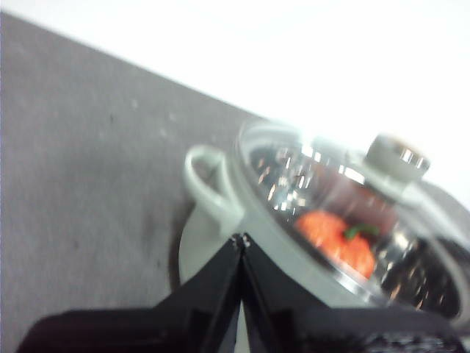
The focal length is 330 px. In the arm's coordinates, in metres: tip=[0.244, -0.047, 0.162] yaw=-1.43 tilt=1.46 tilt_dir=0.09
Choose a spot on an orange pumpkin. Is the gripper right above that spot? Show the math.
Orange pumpkin: pixel (335, 237)
Going straight down, the gripper lands: below the image
Gap right in the image ≈ 0.125 m
Gap up in the image ≈ 0.144 m
Image right, in the arm's axes = (cos(yaw), sin(yaw)) = (cos(-1.43), sin(-1.43)) = (0.140, -0.990)
Image up, in the arm's axes = (-sin(yaw), cos(yaw)) = (0.990, 0.140)
Move = gap right * image right + gap up * image up = 0.125 * (0.140, -0.990) + 0.144 * (0.990, 0.140) = (0.160, -0.104) m
Goal = tip + move = (0.244, -0.047) + (0.160, -0.104) = (0.404, -0.151) m
Length of the move = sqrt(0.160^2 + (-0.104)^2) = 0.191 m
Lined up (within 0.02 m)? 0.191 >= 0.02, so no
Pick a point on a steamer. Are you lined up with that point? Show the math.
Steamer: pixel (243, 214)
Going straight down, the gripper lands: below the image
Gap right in the image ≈ 0.018 m
Gap up in the image ≈ 0.079 m
Image right, in the arm's axes = (cos(yaw), sin(yaw)) = (cos(-1.43), sin(-1.43)) = (0.140, -0.990)
Image up, in the arm's axes = (-sin(yaw), cos(yaw)) = (0.990, 0.140)
Move = gap right * image right + gap up * image up = 0.018 * (0.140, -0.990) + 0.079 * (0.990, 0.140) = (0.081, -0.007) m
Goal = tip + move = (0.244, -0.047) + (0.081, -0.007) = (0.325, -0.054) m
Length of the move = sqrt(0.081^2 + (-0.007)^2) = 0.081 m
Lined up (within 0.02 m)? 0.081 >= 0.02, so no
